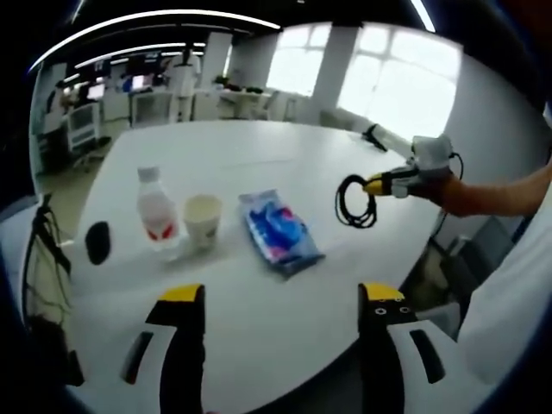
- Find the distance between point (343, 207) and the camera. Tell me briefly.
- Depth: 324 mm.
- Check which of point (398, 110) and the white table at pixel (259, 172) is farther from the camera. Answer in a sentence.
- The farther one is point (398, 110).
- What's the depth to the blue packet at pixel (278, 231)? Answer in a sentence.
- I'd say 344 mm.
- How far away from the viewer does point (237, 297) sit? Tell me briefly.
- 257 mm or so.
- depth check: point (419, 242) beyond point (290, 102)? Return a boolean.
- false
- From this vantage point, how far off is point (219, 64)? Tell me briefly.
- About 4024 mm from the camera.
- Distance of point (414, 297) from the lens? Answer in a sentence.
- Its depth is about 1120 mm.
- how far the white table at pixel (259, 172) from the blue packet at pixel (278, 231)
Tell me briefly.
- Around 285 mm, point to point.
